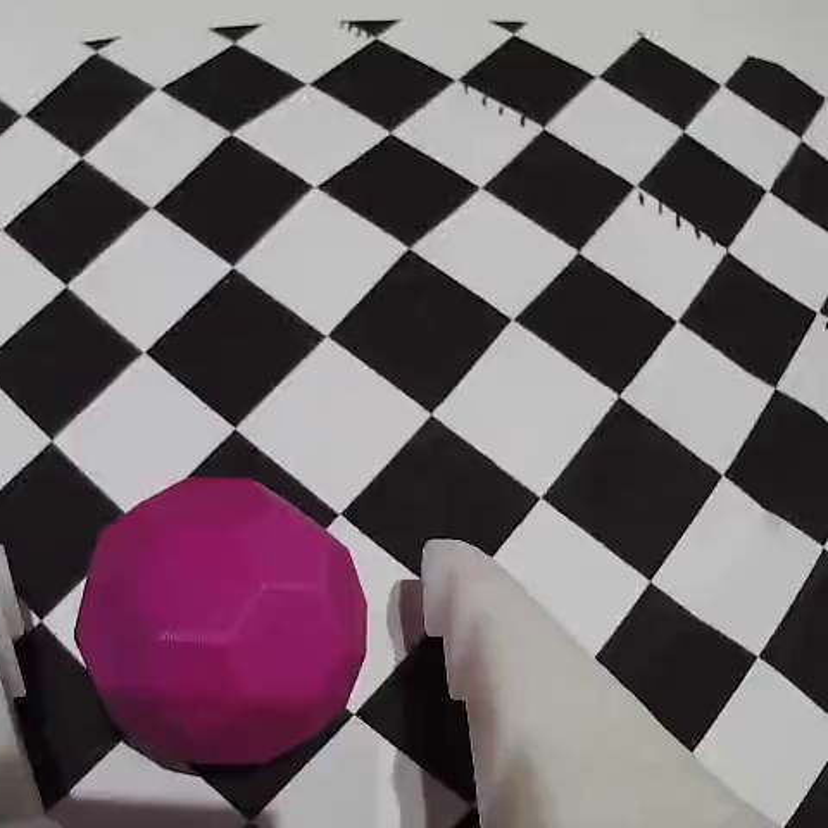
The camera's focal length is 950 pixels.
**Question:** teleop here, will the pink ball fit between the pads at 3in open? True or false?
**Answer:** True

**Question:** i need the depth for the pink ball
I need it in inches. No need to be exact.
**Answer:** 4

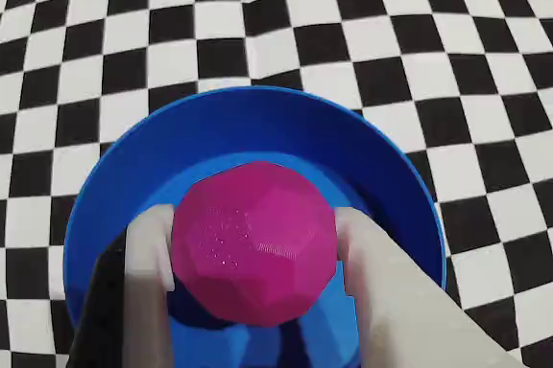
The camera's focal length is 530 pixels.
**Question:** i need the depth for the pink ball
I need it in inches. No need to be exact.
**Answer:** 4

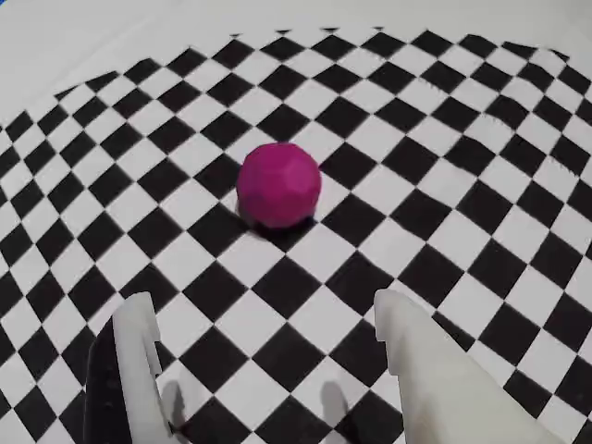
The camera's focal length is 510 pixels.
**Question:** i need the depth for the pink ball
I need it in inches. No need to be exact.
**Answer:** 7

